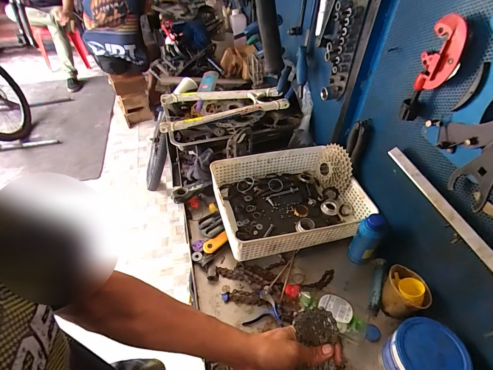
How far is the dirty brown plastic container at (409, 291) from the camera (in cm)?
54.2
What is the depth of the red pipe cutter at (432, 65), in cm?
40.8
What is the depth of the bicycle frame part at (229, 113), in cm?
86.4
